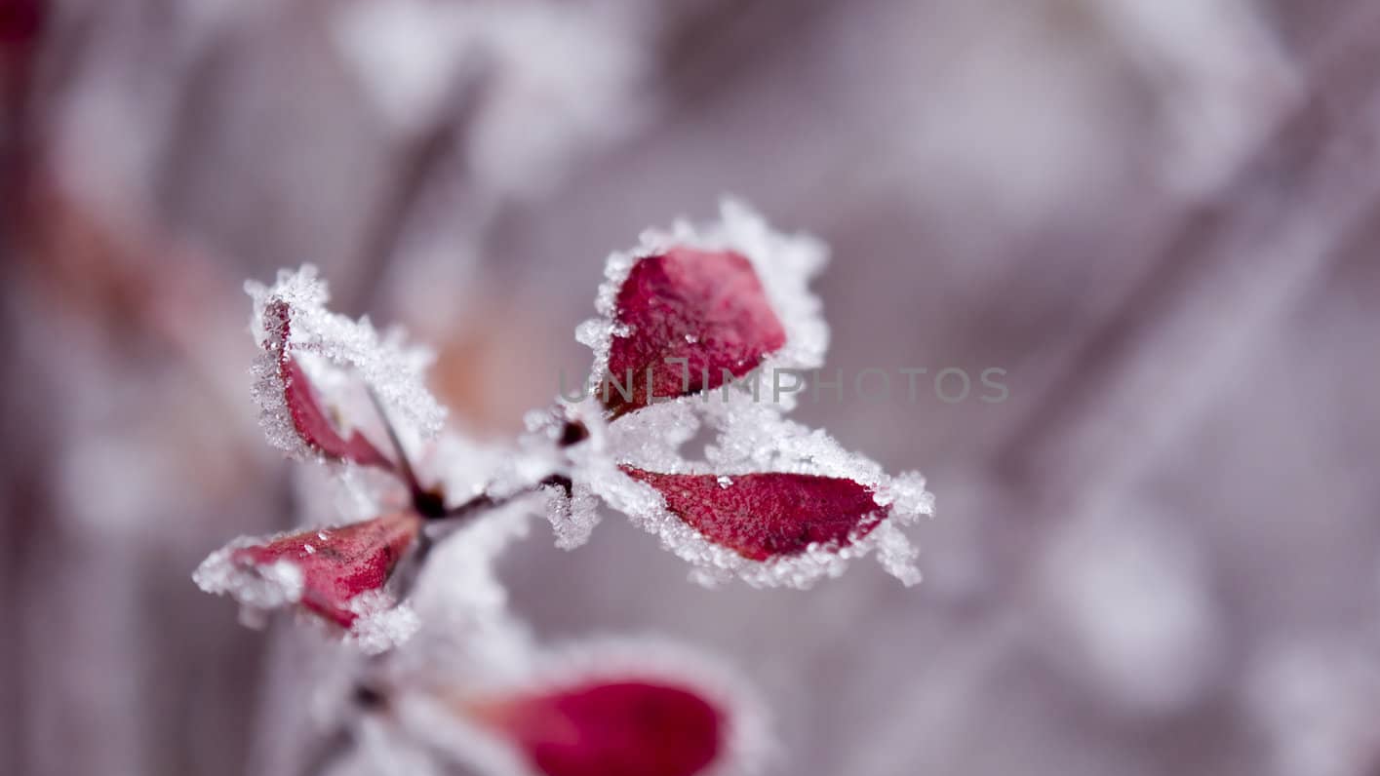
How much does the red leaf @ (768, 511) measure along its longest side in millimeters? Roughly is fine.
=> I'd put the red leaf @ (768, 511) at 14mm.
Any idea how far the red leaf @ (768, 511) is from the frost-covered leaf @ (612, 739) in millimeters? Roughly is fine.
=> Approximately 32mm.
In terms of distance to the camera, which is greater: the red leaf @ (768, 511) or the frost-covered leaf @ (612, 739)?
=> Farther: the frost-covered leaf
